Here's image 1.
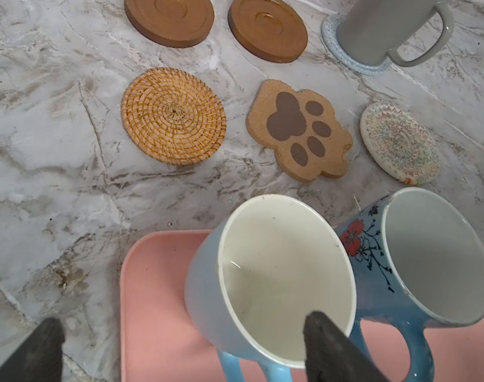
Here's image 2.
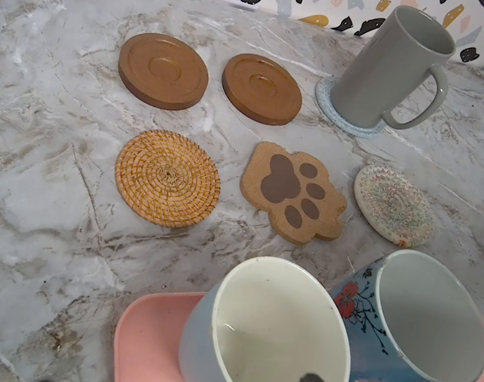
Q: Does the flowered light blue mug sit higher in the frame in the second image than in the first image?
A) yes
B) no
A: B)
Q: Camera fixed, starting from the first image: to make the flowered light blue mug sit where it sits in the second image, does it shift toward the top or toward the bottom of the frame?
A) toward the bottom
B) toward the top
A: A)
